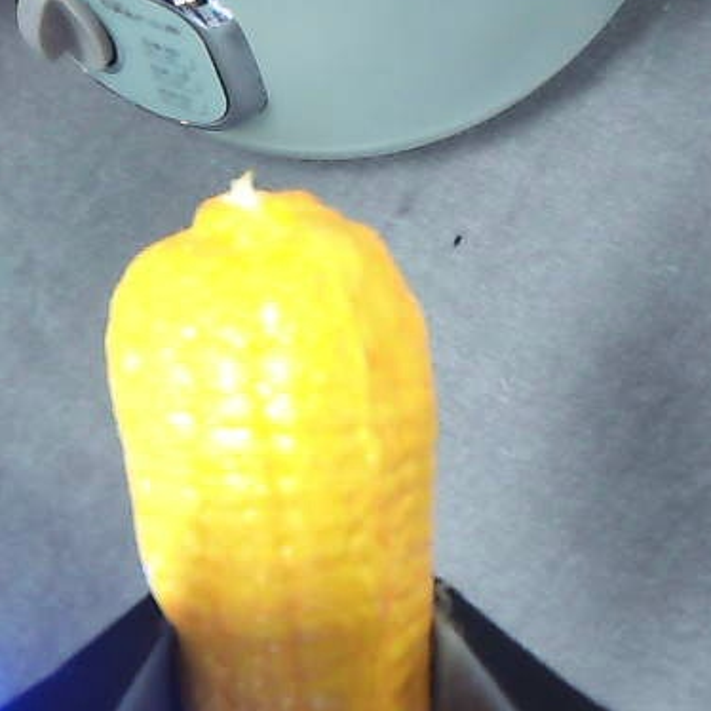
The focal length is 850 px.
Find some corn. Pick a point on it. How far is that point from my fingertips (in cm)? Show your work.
Where the fingertips would meet: pixel (316, 601), depth ≈ 13.4 cm
Corn: pixel (270, 377), depth ≈ 9.3 cm
Ahead = object depth - fingertip depth = 9.3 - 13.4 = -4.1 cm
Right of the fingertips ≈ -0.5 cm
Down from the fingertips ≈ -3.2 cm
Distance = √(ahead² + right² + down²) = √((-4.1)² + (-0.5)² + (-3.2)²) = 5.2 cm
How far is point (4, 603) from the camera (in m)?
0.333
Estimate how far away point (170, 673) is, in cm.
10.8
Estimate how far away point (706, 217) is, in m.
0.328
